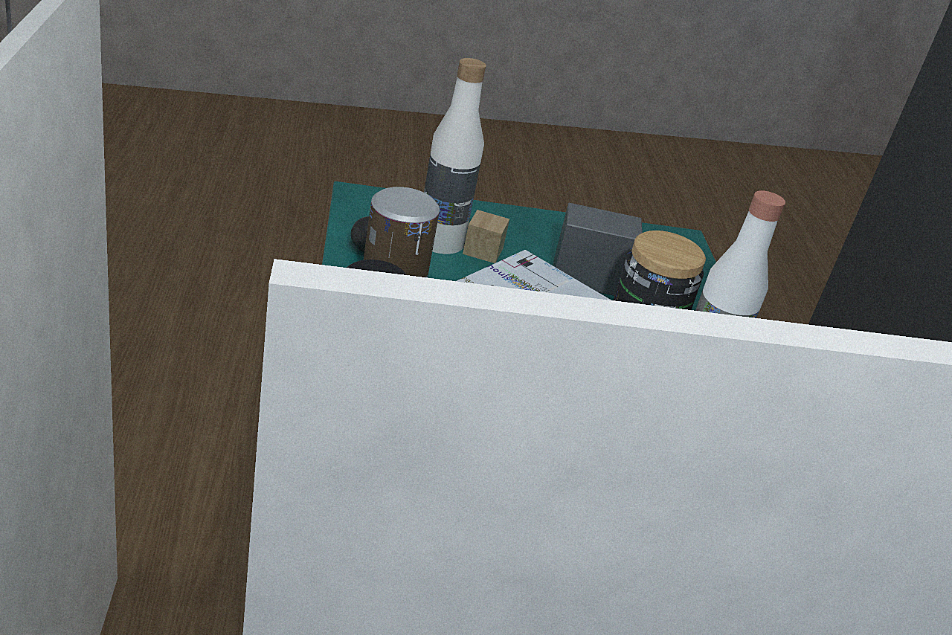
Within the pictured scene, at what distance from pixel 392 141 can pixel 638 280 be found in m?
2.462

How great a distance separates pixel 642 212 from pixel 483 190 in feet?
1.749

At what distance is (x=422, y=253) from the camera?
1.092 metres

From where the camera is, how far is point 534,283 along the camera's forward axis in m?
1.081

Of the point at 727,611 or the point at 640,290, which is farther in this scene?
the point at 640,290

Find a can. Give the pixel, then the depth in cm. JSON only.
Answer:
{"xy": [402, 229], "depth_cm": 106.4}

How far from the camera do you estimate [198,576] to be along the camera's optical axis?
1793 mm

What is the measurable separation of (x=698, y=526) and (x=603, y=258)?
68.3 centimetres

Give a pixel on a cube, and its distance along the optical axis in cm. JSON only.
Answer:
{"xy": [486, 236], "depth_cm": 121.4}

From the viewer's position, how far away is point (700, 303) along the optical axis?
1.030 meters

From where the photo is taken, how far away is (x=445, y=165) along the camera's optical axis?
1163 millimetres

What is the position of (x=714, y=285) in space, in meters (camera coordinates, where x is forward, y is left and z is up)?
(1.005, -0.237, 0.032)

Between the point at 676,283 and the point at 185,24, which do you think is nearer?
the point at 676,283

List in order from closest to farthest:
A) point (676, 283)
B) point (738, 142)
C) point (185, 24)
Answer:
1. point (676, 283)
2. point (185, 24)
3. point (738, 142)

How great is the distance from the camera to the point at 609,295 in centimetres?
121.6

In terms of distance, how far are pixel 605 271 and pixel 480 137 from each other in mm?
217

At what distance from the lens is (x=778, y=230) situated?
132.97 inches

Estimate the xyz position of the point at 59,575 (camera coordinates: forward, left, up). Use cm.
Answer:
(133.3, 55.0, -34.1)

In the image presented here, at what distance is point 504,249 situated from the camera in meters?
1.262
